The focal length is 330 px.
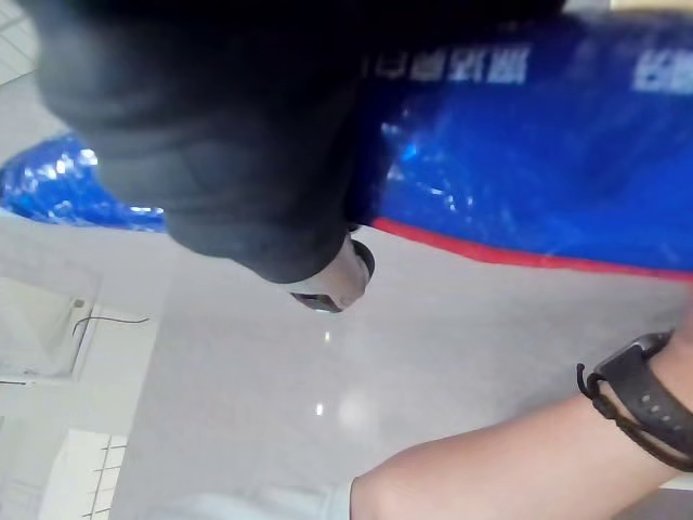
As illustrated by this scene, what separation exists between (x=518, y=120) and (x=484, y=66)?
1.3 centimetres

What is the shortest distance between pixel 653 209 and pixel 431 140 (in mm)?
46

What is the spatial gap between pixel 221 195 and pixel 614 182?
0.077m

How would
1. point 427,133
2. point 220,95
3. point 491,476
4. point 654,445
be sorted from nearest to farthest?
point 220,95, point 427,133, point 654,445, point 491,476

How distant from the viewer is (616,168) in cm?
6.2

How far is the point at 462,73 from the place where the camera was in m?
0.067

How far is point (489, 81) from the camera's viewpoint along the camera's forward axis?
6.6cm

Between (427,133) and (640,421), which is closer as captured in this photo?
(427,133)

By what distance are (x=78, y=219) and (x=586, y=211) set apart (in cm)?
20.2

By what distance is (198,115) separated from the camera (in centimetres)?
5.2

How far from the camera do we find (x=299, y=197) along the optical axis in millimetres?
70

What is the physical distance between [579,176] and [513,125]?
0.017 meters

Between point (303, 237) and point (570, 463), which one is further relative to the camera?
point (570, 463)

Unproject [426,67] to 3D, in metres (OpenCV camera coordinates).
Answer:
(0.019, -0.043, 0.069)

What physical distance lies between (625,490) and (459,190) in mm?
195

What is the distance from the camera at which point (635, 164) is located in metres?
0.061

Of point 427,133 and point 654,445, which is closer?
point 427,133

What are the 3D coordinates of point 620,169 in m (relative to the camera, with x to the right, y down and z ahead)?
(0.055, -0.020, 0.062)

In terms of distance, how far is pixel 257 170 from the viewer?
62 mm

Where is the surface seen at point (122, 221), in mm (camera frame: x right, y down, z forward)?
(-89, -21, 136)

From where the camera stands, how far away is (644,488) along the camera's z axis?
159 millimetres

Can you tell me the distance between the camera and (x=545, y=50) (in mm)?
64

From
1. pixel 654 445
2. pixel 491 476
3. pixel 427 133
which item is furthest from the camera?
pixel 491 476
